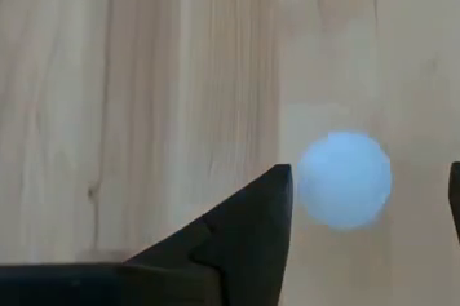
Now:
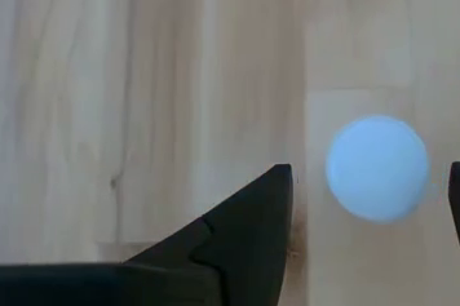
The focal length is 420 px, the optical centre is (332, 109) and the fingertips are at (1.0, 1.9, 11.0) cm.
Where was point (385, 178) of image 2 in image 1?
[351, 188]
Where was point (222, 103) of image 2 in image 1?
[199, 117]
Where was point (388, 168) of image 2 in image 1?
[354, 179]
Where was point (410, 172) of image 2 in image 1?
[376, 183]
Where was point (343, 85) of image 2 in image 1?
[314, 99]
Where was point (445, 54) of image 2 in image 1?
[409, 70]
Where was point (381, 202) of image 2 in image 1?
[350, 211]
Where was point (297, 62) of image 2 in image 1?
[271, 76]
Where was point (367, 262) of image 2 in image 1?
[339, 269]
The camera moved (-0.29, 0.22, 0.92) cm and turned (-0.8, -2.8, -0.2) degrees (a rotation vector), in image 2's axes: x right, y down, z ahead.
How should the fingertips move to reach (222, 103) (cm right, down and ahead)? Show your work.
In image 1: (199, 117)
Lens distortion: small
Corrected for the turn = (199, 117) rotated by (0.8, 2.8, 0.2) degrees = (221, 111)
Shift in y = 111 - 103 = 8 px, too small to triangulate
Depth by eye ≈ 17.4 cm
Right of the camera = (x - centre x) × depth / focal length = (222 - 332) × 17.4 / 420 = -4.6 cm
Down from the camera = (y - centre y) × depth / focal length = (103 - 109) × 17.4 / 420 = -0.2 cm
From the fingertips = (right, down, depth) - fingertips = (-4.6, -0.2, 17.4) - (1.0, 1.9, 11.0) = (-5.6, -2.1, 6.4) cm
Would the fingertips close on that exact spot? no
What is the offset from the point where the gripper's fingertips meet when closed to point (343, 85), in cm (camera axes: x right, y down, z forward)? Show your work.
In image 1: (314, 99)
Lens distortion: small
Corrected for the turn = (314, 99) rotated by (0.8, 2.8, 0.2) degrees = (335, 93)
Shift in x = 335 - 343 = -8 px, too small to triangulate
Depth by eye ≈ 17.2 cm
Right of the camera = (x - centre x) × depth / focal length = (343 - 332) × 17.2 / 420 = 0.5 cm
Down from the camera = (y - centre y) × depth / focal length = (85 - 109) × 17.2 / 420 = -1.0 cm
From the fingertips = (right, down, depth) - fingertips = (0.5, -1.0, 17.2) - (1.0, 1.9, 11.0) = (-0.5, -2.9, 6.2) cm
Would the fingertips close on that exact spot? no
